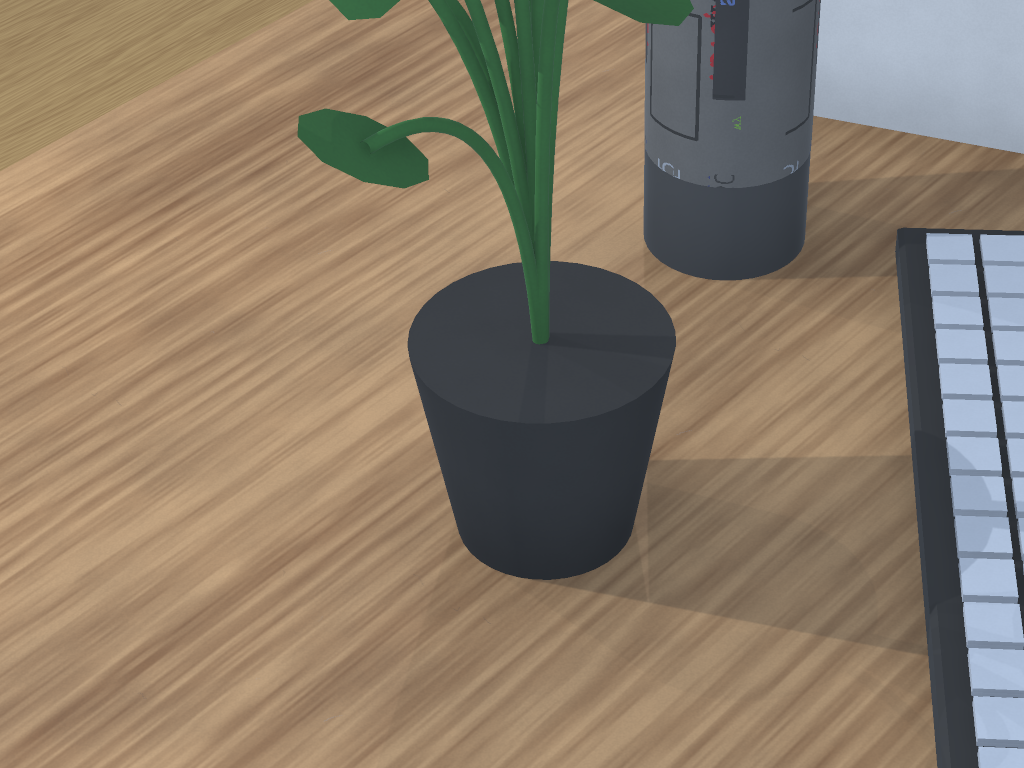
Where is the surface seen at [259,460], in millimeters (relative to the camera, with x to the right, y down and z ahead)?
(-83, 25, 753)

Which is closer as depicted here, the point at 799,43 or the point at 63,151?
the point at 799,43

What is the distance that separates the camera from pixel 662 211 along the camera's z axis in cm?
82.2

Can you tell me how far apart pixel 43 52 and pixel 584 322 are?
1810mm

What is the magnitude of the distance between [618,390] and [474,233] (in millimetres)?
206

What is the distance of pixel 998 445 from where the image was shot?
723 millimetres

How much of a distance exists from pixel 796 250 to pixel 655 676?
8.68 inches

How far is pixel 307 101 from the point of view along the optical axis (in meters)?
0.931

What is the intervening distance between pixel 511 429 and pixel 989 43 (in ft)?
1.022

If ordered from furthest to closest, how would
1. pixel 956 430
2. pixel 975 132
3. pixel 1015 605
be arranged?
1. pixel 975 132
2. pixel 956 430
3. pixel 1015 605

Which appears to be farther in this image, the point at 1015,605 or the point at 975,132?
the point at 975,132

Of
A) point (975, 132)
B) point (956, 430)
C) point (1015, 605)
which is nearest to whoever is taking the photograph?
point (1015, 605)

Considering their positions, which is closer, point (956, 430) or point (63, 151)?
point (956, 430)

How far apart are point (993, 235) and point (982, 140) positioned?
0.287ft

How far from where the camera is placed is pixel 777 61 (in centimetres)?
77.3

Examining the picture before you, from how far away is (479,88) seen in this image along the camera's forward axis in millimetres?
627

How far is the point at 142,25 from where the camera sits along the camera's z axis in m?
2.432

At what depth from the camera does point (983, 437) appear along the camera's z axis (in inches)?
28.75

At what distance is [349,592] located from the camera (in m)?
0.702

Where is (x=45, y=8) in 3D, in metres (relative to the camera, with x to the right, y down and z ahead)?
(-0.504, -0.406, 2.467)

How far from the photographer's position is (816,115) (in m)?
0.912

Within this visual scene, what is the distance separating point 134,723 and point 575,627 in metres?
0.134

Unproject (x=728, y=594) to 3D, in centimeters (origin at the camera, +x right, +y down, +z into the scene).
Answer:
(6.6, 6.4, 69.7)
